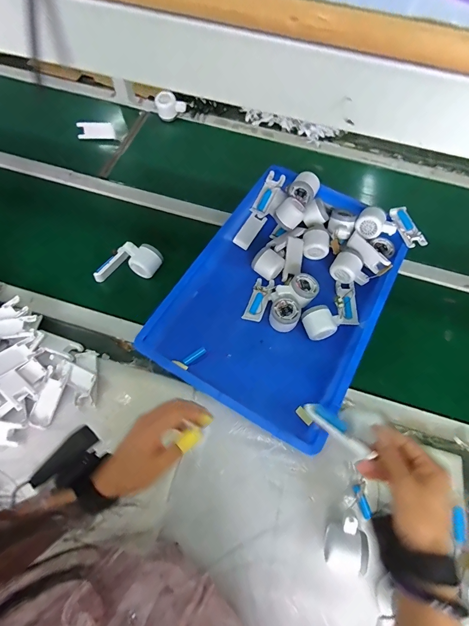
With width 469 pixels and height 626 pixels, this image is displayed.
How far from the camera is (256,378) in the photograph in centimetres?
61.0

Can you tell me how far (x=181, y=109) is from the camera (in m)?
0.91

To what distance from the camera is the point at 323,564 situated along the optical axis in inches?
18.85

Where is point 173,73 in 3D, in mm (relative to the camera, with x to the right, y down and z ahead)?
(-38, -150, 199)

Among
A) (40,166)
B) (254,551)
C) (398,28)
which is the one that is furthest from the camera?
(40,166)

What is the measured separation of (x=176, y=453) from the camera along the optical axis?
1.200 feet

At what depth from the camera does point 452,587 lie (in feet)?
0.97

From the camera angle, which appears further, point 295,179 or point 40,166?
point 40,166

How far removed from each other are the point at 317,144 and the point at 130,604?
1012 millimetres

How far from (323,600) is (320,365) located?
0.35m

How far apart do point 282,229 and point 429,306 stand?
1.221 feet

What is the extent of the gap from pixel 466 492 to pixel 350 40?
0.69m

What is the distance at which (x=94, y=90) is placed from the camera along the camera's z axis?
38.78 inches

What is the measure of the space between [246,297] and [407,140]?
50.7cm

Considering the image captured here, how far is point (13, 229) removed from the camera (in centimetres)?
80.0

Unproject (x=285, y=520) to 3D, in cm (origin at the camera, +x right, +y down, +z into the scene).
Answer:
(8.4, 34.3, 52.8)

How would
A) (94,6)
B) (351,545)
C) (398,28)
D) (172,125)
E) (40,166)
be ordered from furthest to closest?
(172,125), (40,166), (351,545), (94,6), (398,28)

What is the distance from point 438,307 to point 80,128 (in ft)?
3.31

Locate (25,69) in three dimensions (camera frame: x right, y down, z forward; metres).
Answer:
(-0.648, -0.756, 0.989)

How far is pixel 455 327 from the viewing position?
2.214 ft

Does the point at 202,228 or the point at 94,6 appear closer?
the point at 94,6

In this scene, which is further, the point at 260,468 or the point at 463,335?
the point at 463,335

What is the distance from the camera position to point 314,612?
461 millimetres
